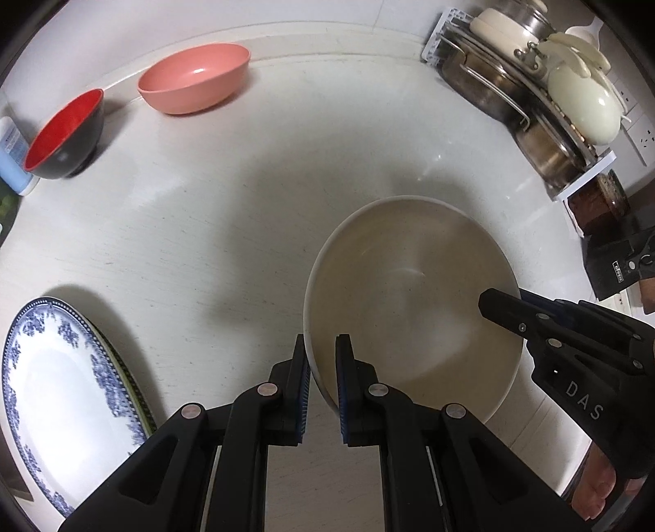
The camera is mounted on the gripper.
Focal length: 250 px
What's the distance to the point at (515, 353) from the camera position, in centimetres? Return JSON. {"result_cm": 9.8}
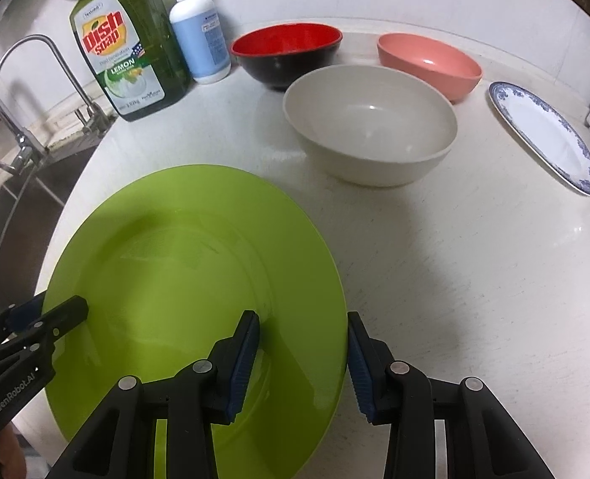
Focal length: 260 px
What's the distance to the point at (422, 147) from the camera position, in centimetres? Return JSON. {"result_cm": 17.1}
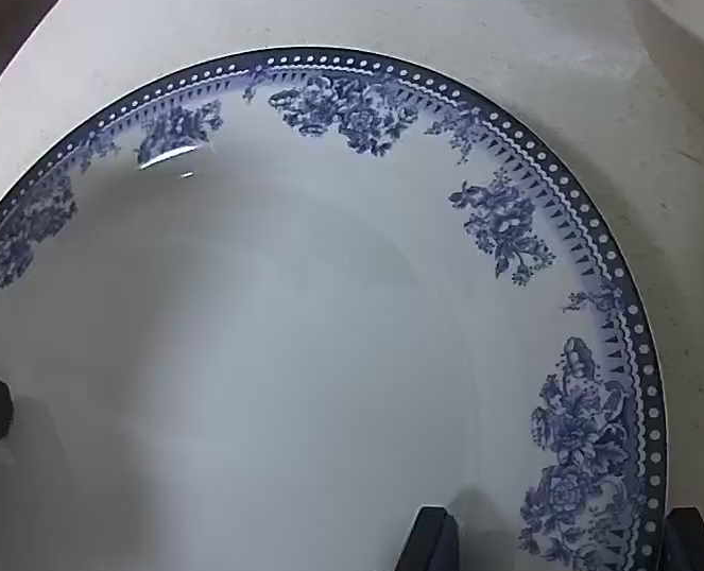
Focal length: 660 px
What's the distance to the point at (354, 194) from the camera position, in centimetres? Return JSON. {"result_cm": 15.5}
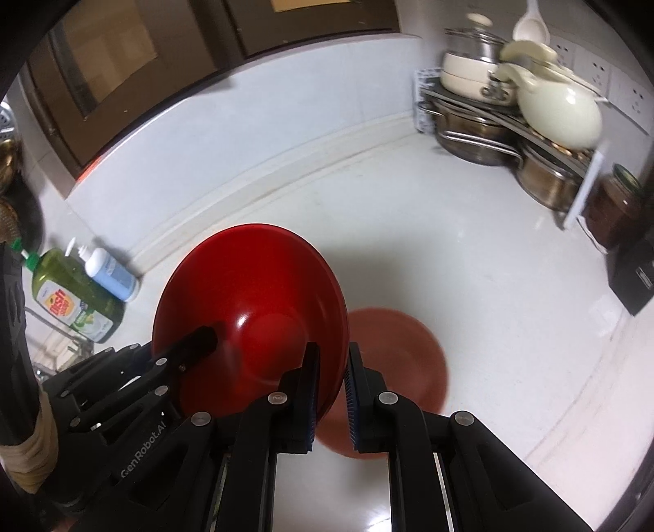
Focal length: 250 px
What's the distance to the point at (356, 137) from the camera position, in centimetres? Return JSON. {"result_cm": 41.4}
